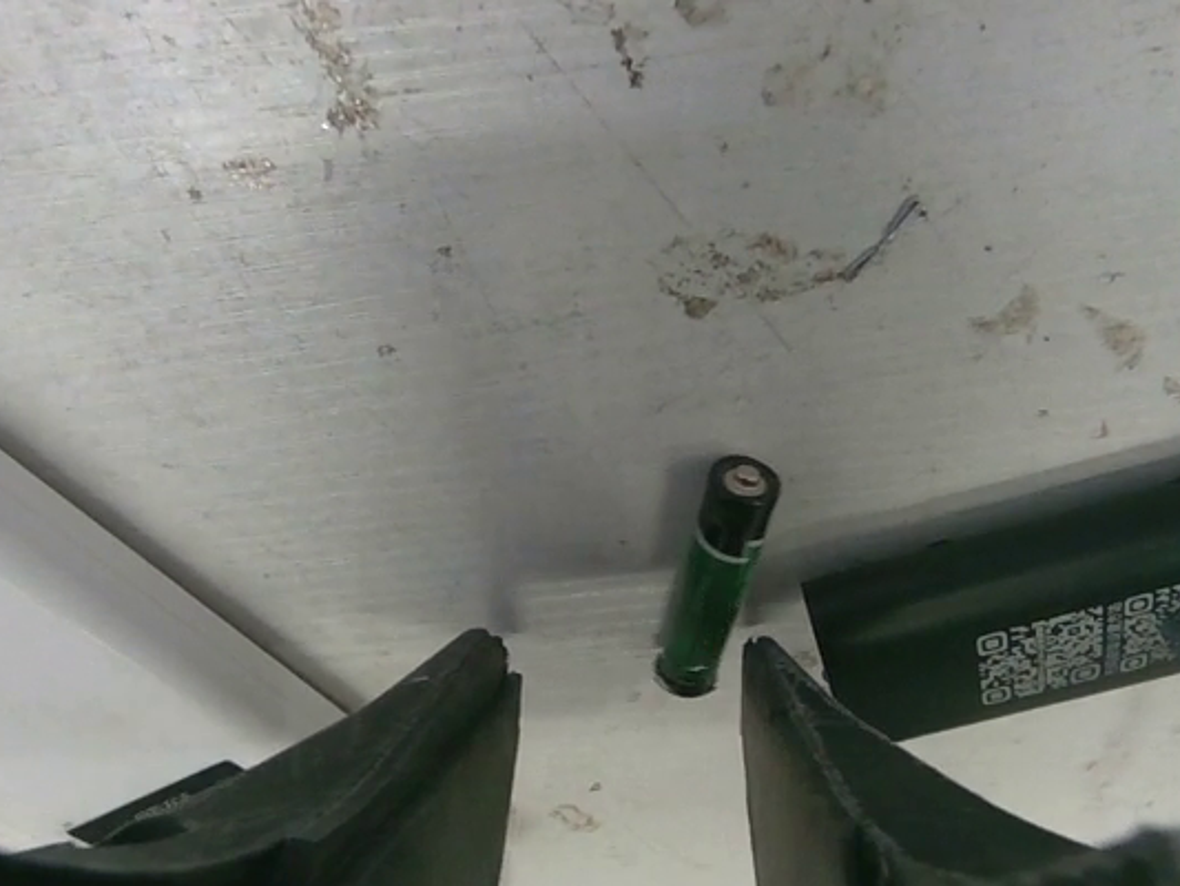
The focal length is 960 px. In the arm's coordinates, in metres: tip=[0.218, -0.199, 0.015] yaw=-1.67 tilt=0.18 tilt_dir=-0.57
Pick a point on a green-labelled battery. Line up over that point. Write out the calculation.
Green-labelled battery: pixel (740, 481)
Where the gripper would land: (619, 616)
Gap right in the image ≈ 0.016 m
Gap up in the image ≈ 0.032 m
Image right, in the arm's axes = (cos(yaw), sin(yaw)) = (cos(-1.67), sin(-1.67)) = (-0.099, -0.995)
Image up, in the arm's axes = (-sin(yaw), cos(yaw)) = (0.995, -0.099)
Move = gap right × image right + gap up × image up = 0.016 × (-0.099, -0.995) + 0.032 × (0.995, -0.099) = (0.030, -0.019) m
New position = tip + move = (0.218, -0.199) + (0.030, -0.019) = (0.248, -0.218) m
Length of the move = √(0.030² + (-0.019)²) = 0.036 m
Lined up to begin with (within 0.02 m)? 0.036 ≥ 0.02, so no
